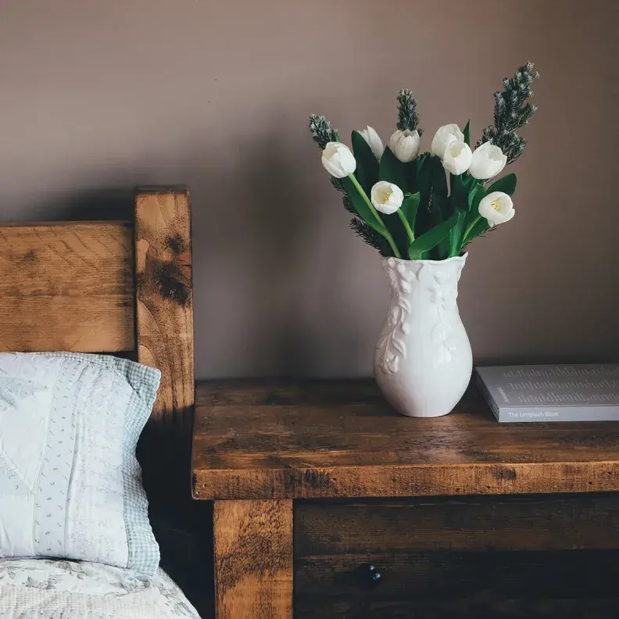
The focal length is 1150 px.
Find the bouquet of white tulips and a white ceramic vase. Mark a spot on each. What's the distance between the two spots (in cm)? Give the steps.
Bouquet of white tulips: pixel (431, 180), depth: about 162.7 cm
White ceramic vase: pixel (423, 339), depth: about 163.1 cm
Difference across the image: about 22.6 cm
Depth difference = 163.1 - 162.7 = 0.4 cm
Distance = sqrt(difference across the image^2 + depth difference^2) = sqrt(22.6^2 + 0.4^2) = 22.6 cm
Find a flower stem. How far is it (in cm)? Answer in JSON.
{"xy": [376, 216], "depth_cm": 159.9}
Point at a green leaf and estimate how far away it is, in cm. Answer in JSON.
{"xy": [424, 192], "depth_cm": 162.3}
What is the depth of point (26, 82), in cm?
175.2
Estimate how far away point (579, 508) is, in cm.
158.3
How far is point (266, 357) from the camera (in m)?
1.88
